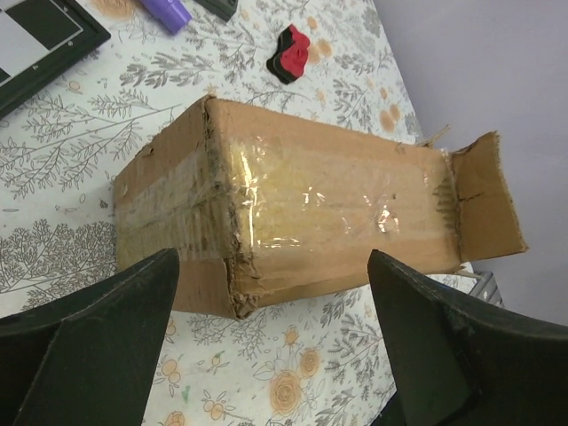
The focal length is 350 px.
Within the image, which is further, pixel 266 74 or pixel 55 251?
pixel 266 74

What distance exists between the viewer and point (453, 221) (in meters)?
0.27

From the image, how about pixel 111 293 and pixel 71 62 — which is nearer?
pixel 111 293

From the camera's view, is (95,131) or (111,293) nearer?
(111,293)

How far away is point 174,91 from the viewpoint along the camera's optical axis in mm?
340

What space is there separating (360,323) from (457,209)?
0.724 ft

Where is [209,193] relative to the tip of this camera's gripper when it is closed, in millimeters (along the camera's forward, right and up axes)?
(6, -29, 28)

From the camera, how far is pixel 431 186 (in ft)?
0.84

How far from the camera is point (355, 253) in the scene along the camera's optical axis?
0.627ft

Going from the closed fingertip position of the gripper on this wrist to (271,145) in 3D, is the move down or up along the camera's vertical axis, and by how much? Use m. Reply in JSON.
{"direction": "up", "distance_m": 0.051}

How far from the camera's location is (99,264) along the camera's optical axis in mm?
268

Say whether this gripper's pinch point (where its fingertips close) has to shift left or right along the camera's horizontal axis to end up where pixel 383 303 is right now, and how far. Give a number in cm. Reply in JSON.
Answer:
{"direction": "right", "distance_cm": 4.1}

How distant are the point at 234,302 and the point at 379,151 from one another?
0.458ft

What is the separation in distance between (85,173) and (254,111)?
18.0 cm

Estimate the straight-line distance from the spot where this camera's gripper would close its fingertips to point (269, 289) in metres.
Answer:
0.01

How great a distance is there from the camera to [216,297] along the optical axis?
159 millimetres

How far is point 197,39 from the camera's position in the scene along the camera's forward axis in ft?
1.22

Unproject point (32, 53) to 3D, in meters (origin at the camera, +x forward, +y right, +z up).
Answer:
(0.250, -0.178, 0.118)

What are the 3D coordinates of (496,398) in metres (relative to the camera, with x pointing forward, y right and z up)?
(0.065, 0.041, -0.034)

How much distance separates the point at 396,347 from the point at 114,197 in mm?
243

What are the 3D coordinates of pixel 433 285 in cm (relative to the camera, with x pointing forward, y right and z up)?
(10.2, 4.6, -2.0)

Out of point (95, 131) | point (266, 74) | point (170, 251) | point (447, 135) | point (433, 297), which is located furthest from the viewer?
point (447, 135)

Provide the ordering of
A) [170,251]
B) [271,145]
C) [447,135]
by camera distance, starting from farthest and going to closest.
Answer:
[447,135], [271,145], [170,251]

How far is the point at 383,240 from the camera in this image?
21.1 cm

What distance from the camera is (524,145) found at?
1.936ft

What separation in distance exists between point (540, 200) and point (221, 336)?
1.968 feet

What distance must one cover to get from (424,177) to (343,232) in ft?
0.34
